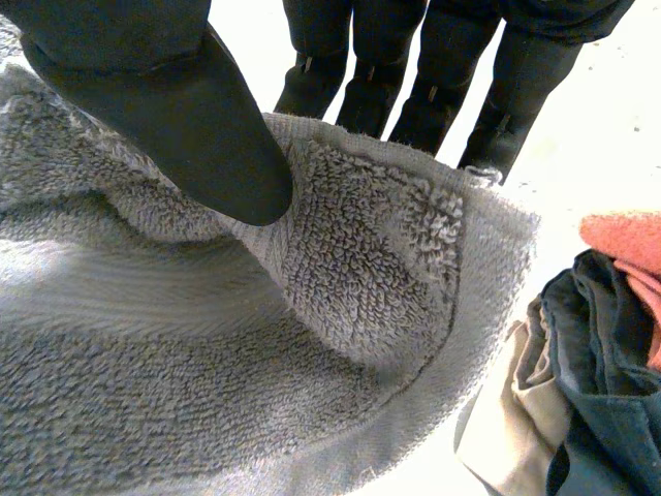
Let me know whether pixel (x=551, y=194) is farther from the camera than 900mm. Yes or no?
no
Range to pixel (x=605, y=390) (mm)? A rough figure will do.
208mm
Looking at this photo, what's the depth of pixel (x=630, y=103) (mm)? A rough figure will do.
514mm
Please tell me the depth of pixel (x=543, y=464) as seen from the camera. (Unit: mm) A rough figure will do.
223mm
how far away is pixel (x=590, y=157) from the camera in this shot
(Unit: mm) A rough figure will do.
549mm
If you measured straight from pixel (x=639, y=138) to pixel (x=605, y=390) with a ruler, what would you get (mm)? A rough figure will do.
462mm
